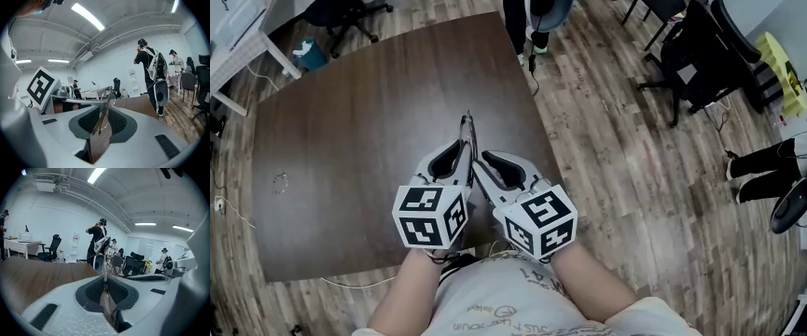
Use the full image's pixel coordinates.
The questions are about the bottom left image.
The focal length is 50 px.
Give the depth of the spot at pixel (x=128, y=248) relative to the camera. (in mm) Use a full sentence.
The estimated depth of the spot at pixel (x=128, y=248) from the camera is 4008 millimetres.

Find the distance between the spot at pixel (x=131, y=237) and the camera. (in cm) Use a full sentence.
The distance between the lens and the spot at pixel (x=131, y=237) is 391.5 centimetres.

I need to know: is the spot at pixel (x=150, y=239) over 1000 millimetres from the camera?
Yes

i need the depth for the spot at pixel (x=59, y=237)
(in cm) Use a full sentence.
The distance between the lens and the spot at pixel (x=59, y=237) is 126.4 centimetres.

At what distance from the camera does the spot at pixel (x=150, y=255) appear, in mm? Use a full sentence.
In camera coordinates, the spot at pixel (x=150, y=255) has a depth of 2638 millimetres.

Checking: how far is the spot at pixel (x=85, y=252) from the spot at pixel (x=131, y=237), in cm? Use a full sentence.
In the real scene, the spot at pixel (x=85, y=252) and the spot at pixel (x=131, y=237) are separated by 377.1 centimetres, point to point.

